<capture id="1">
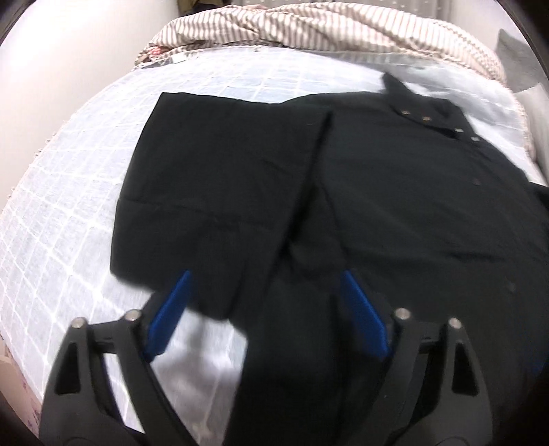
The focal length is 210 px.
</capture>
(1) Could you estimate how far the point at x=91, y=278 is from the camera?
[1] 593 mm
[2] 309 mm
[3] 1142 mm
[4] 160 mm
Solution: 4
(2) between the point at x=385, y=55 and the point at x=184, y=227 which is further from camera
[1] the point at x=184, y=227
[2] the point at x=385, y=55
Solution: 2
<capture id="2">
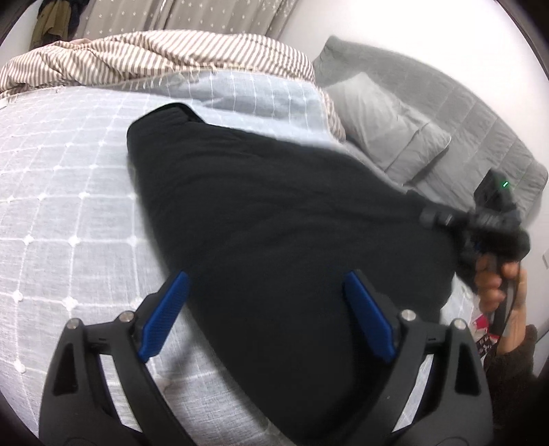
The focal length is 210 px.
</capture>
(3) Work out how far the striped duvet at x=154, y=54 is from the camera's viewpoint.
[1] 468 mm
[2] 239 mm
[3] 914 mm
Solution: 1
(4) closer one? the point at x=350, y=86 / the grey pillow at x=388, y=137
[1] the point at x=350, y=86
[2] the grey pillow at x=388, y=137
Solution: 2
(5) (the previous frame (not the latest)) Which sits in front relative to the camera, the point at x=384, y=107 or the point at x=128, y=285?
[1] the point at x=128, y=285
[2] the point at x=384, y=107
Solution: 1
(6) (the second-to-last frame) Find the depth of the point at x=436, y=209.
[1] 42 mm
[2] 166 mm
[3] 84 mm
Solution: 2
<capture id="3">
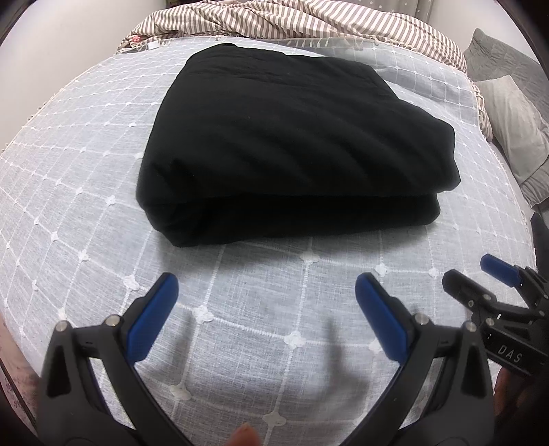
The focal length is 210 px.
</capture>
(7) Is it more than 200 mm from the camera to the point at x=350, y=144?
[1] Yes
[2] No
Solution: 2
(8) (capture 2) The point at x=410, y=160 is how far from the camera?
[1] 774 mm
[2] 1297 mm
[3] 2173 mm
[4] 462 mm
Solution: 1
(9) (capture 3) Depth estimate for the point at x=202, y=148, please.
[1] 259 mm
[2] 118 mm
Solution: 2
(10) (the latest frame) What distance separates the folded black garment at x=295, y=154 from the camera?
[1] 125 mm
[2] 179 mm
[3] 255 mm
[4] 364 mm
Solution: 1
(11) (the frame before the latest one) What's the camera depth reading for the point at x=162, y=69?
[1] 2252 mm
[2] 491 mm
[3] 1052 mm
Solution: 2
